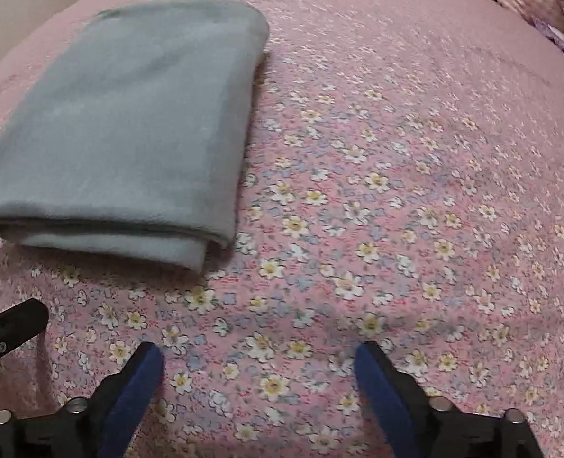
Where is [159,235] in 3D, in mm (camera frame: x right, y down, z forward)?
(-50, 2, 112)

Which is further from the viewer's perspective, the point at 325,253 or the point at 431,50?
the point at 431,50

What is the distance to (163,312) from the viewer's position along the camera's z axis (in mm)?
116

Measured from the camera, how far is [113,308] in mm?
117

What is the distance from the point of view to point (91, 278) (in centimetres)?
12.3

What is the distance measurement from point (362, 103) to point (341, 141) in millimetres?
43

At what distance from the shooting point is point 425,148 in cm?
15.9

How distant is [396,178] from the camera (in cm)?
14.6

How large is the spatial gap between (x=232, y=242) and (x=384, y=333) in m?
0.077

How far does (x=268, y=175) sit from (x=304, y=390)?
10.2cm

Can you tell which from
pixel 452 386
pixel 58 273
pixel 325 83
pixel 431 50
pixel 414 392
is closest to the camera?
pixel 414 392

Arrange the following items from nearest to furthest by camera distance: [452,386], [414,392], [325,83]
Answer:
[414,392]
[452,386]
[325,83]

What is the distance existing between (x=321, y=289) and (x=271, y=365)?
38 mm

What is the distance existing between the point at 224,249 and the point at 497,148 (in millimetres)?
199

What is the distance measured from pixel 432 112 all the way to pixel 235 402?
0.701 ft

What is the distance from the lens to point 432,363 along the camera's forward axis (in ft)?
0.340

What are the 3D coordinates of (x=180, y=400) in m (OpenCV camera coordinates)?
(-0.042, 0.070, 0.100)

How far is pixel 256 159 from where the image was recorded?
0.151 meters

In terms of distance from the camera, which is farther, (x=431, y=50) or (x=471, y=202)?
(x=431, y=50)

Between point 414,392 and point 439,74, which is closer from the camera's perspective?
point 414,392

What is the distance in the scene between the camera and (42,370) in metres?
0.099

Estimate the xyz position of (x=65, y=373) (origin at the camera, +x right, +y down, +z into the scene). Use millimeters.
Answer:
(-107, 68, 100)

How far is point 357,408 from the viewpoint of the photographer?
98 mm
